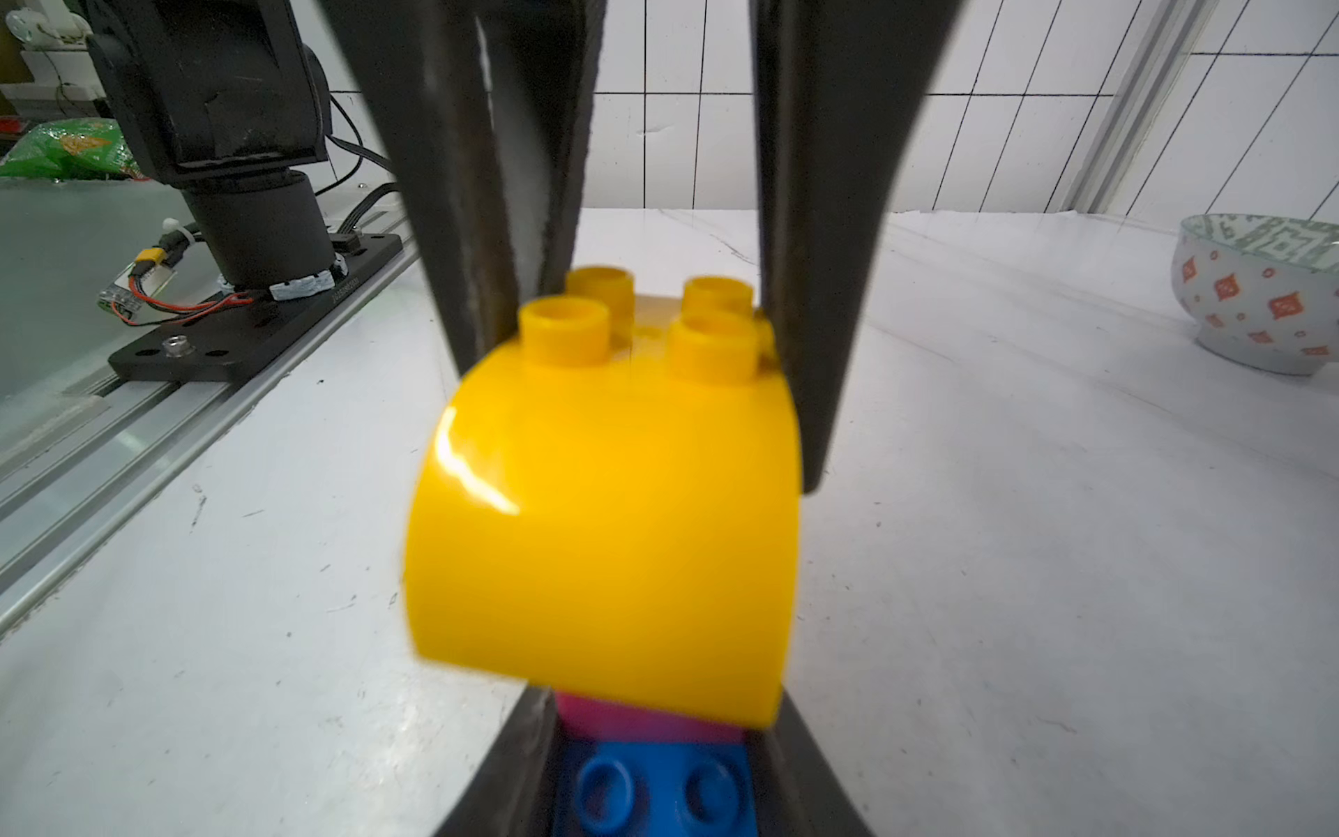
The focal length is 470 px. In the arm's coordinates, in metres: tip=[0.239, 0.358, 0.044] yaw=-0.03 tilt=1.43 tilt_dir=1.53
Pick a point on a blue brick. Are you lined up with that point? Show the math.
Blue brick: pixel (651, 790)
Going straight down, the gripper lands at: (653, 686)
Gap right in the image: about -0.001 m
Gap up in the image: about -0.022 m
Image right, in the arm's axes = (cos(yaw), sin(yaw)) = (cos(-0.03), sin(-0.03)) = (1.000, -0.030)
Image up, in the arm's axes = (-sin(yaw), cos(yaw)) = (0.030, 1.000)
Move = gap right * image right + gap up * image up = -0.001 * (1.000, -0.030) + (-0.022) * (0.030, 1.000) = (-0.002, -0.022) m
New position = tip + move = (0.239, 0.358) + (-0.002, -0.022) = (0.237, 0.336) m
Length of the move = sqrt((-0.002)^2 + (-0.022)^2) = 0.022 m
Lined up (within 0.02 m)? 0.022 >= 0.02, so no
